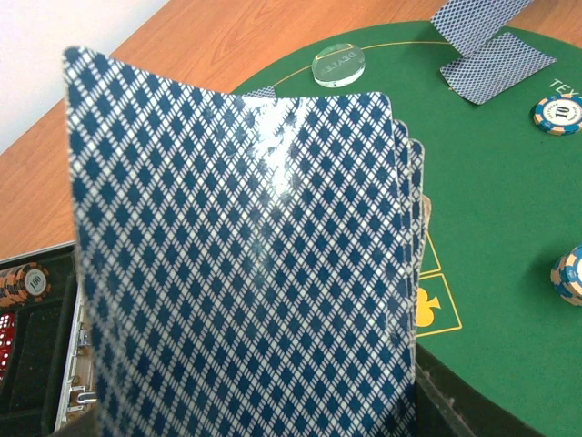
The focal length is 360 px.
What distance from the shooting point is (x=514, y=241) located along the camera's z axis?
0.27m

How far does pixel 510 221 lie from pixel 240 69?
0.36 metres

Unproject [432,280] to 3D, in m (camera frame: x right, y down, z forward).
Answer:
(0.113, 0.048, 0.277)

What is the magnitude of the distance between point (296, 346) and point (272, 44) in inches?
18.72

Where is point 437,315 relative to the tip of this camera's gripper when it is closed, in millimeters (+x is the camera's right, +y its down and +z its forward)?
(111, 37, 170)

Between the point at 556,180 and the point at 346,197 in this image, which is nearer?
the point at 346,197

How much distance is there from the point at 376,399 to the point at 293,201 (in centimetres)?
3.8

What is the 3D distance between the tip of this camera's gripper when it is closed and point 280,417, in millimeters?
36

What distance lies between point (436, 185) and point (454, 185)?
15 millimetres

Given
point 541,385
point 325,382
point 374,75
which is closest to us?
point 325,382

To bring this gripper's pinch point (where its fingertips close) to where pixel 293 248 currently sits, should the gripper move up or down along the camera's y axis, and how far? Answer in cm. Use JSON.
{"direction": "up", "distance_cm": 3.0}

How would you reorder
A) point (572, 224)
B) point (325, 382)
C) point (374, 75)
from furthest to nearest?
1. point (374, 75)
2. point (572, 224)
3. point (325, 382)

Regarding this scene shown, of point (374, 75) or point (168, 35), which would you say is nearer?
point (374, 75)

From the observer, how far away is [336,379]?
0.207 feet

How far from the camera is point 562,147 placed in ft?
0.97

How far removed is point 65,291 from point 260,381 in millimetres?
336

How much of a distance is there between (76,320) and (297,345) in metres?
0.33

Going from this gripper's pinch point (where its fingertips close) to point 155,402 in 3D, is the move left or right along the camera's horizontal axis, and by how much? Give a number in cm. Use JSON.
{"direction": "left", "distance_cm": 2.2}

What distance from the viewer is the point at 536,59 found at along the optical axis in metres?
0.34

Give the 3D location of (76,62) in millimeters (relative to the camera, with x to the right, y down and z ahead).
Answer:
(-30, -22, 49)

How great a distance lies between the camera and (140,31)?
1.878ft

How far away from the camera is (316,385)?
0.06m

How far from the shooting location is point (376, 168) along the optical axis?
6.6cm

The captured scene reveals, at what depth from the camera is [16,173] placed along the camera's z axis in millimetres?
493

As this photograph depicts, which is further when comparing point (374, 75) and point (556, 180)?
point (374, 75)

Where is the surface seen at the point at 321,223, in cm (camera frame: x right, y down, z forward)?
(0.6, 0.1, 6.4)

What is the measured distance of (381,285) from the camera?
6.4cm
